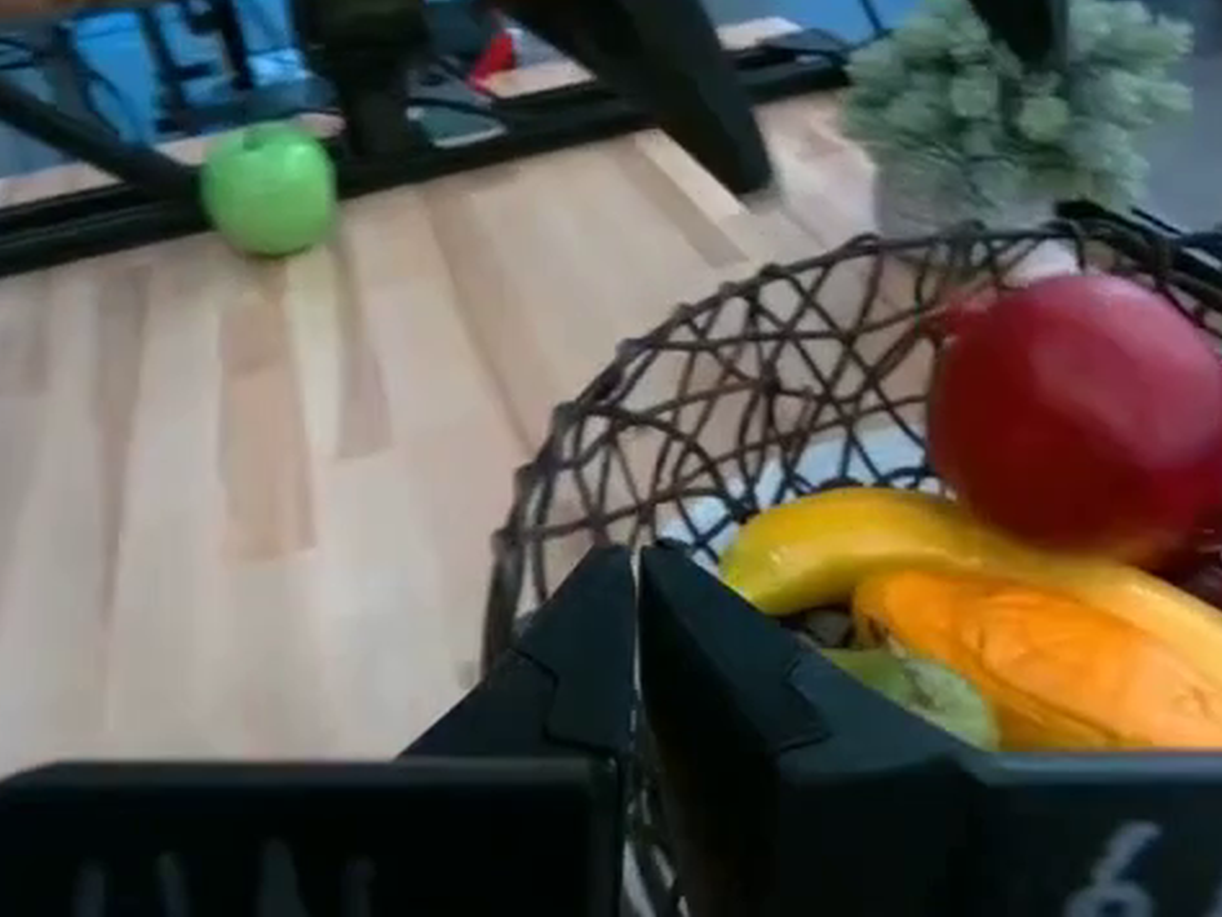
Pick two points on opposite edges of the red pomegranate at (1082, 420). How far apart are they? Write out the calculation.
Actual size ~ 7.8 cm
Edges: (1063, 549), (1104, 276)
Size in the image = sqrt((1104 - 1063)**2 + (549 - 276)**2) = 276 px
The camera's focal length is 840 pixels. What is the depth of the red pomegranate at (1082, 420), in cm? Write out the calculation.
Depth = focal length * actual size / size in the image = 840 * 7.8 / 276 = 23.7 cm
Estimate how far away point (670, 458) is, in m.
0.376
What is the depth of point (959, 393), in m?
0.243
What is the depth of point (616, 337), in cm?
44.8
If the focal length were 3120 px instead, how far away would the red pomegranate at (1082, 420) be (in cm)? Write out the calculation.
Depth = focal length * actual size / size in the image = 3120 * 7.8 / 276 = 88.2 cm
